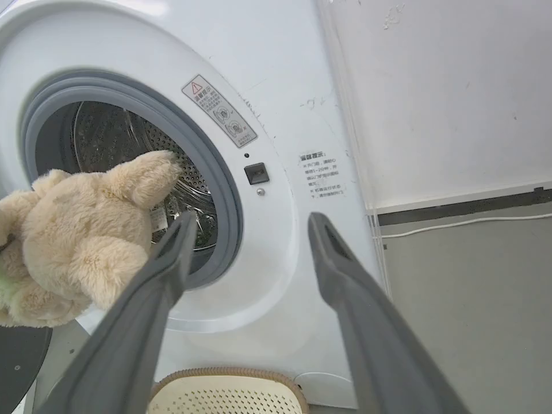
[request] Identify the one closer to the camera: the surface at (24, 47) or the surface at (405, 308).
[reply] The surface at (24, 47)
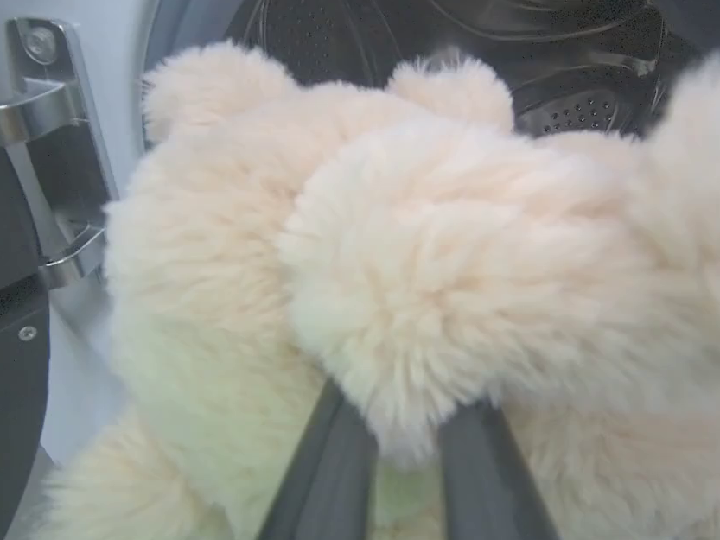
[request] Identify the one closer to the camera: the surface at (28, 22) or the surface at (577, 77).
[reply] The surface at (28, 22)
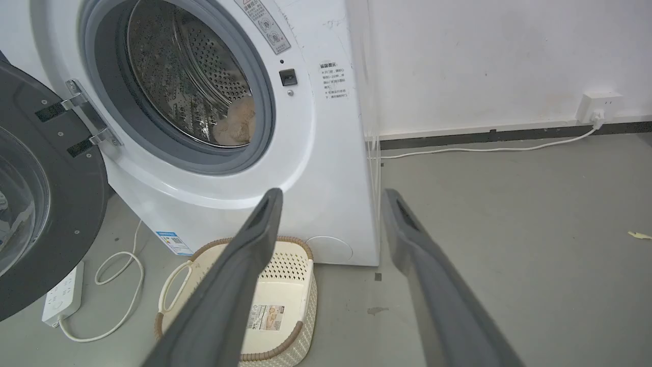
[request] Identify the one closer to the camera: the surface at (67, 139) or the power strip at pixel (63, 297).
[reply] The surface at (67, 139)
